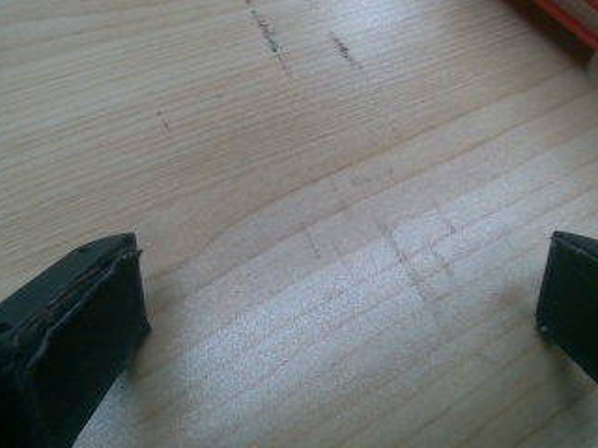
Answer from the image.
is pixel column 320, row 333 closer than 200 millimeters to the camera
Yes.

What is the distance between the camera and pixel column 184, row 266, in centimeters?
10 centimeters.

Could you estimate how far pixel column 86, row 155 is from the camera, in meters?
0.12 meters.

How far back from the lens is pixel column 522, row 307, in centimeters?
10 centimeters.

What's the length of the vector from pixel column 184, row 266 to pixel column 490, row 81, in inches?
4 inches.

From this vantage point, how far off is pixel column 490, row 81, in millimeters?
131 millimeters.

